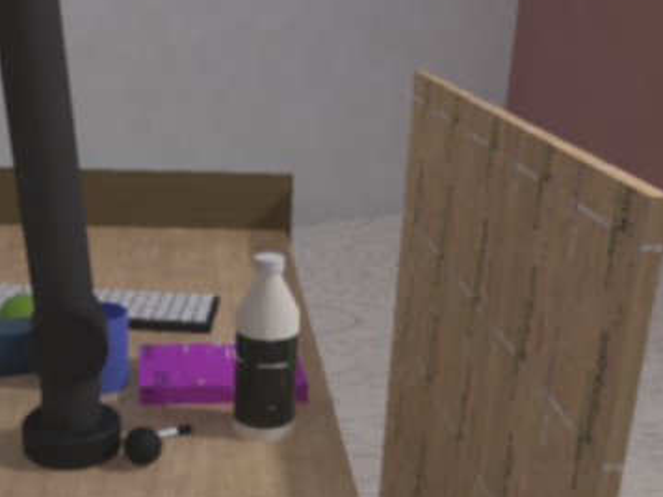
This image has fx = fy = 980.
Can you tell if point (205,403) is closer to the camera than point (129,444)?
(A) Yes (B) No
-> (B)
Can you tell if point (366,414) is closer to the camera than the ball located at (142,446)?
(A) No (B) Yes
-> (A)
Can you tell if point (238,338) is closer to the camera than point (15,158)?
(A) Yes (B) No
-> (B)
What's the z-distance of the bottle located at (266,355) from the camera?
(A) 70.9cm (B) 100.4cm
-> (B)
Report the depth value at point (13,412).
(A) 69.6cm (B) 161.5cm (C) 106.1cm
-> (C)
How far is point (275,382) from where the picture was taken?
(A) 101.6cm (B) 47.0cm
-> (A)
